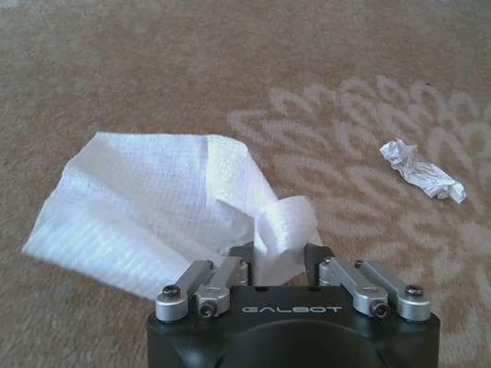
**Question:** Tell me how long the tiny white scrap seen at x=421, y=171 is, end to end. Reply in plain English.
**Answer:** I make the tiny white scrap seen at x=421, y=171 about 7.7cm.

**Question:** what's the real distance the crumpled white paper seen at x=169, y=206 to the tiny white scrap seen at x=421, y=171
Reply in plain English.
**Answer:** Roughly 20.6cm in a straight line.

